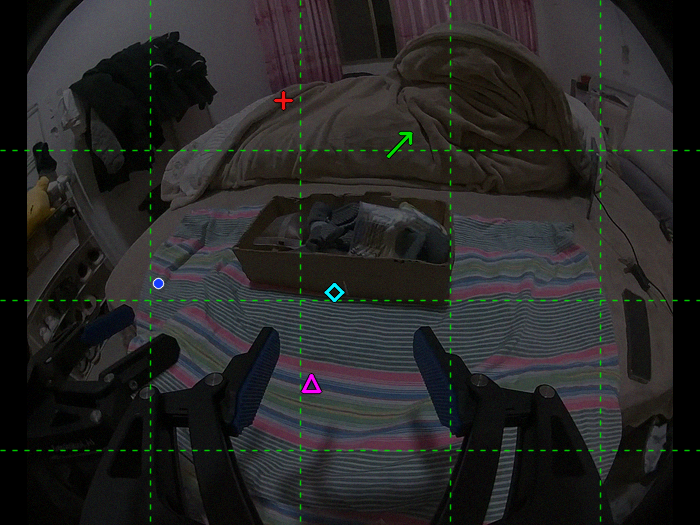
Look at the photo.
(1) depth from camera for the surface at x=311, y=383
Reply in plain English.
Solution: That's 9.2 inches.
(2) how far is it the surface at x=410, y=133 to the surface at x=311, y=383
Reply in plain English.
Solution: roughly 19.3 inches
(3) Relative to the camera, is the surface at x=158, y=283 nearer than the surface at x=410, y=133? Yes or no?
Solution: yes
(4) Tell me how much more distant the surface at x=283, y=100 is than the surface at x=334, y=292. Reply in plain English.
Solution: My estimate is 13.9 inches.
